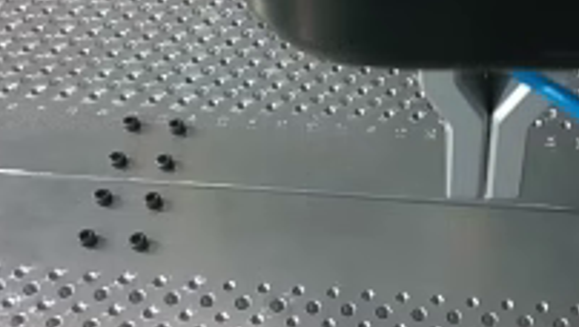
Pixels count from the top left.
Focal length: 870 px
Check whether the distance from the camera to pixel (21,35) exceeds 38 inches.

no

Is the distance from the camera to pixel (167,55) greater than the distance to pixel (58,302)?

yes

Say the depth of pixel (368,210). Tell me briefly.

Roughly 21.1 inches from the viewpoint.

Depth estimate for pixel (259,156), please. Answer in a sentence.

Pixel (259,156) sits about 22.5 inches away.

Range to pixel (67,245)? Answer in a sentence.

It's 21.3 inches away.

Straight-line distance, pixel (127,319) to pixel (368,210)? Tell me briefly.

Just about 5.9 inches.

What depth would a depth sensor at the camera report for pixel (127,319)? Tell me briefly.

19.9 inches or so.

